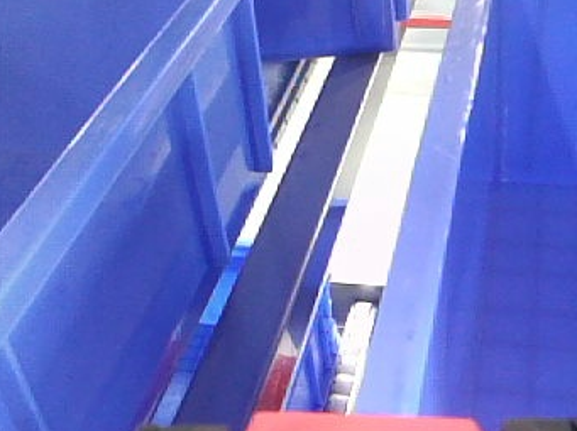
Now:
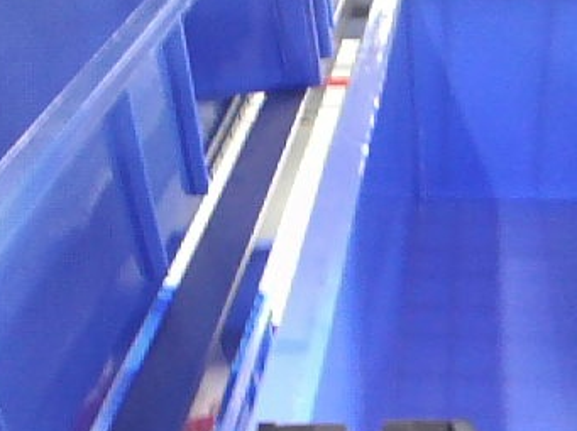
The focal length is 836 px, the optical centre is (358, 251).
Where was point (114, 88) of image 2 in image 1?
[179, 72]
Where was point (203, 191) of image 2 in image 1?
[268, 167]
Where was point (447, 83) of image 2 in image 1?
[537, 60]
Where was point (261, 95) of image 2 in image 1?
[330, 58]
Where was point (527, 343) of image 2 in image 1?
out of view
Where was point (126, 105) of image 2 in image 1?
[189, 83]
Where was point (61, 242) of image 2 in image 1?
[119, 241]
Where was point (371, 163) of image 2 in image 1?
[461, 171]
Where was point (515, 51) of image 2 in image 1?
out of view
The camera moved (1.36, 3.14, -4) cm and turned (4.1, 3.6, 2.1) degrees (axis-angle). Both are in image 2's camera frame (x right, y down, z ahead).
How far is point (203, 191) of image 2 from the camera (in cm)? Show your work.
Same point in image 1: (268, 167)
Lens distortion: small
Corrected for the turn = (268, 167) rotated by (-4.1, -3.6, -2.1) degrees = (213, 231)
Parallax in y = 231 - 191 = 40 px
Pixels from centre = 231 - 251 = -20 px
Depth = (focal length * move down - pixels from centre * move ahead) / parallax = (836 * 3.14 - (-20) * (-4)) / 40 = (2625.04 - 80) / 40 = 2545.04 / 40 = 63.6 cm
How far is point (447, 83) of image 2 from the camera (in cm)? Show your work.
Same point in image 1: (537, 60)
Lens distortion: small
Corrected for the turn = (537, 60) rotated by (-4.1, -3.6, -2.1) degrees = (475, 118)
Parallax in y = 118 - 83 = 35 px
Pixels from centre = 118 - 251 = -133 px
Depth = (focal length * move down - pixels from centre * move ahead) / parallax = (836 * 3.14 - (-133) * (-4)) / 35 = (2625.04 - 532) / 35 = 2093.04 / 35 = 59.8 cm
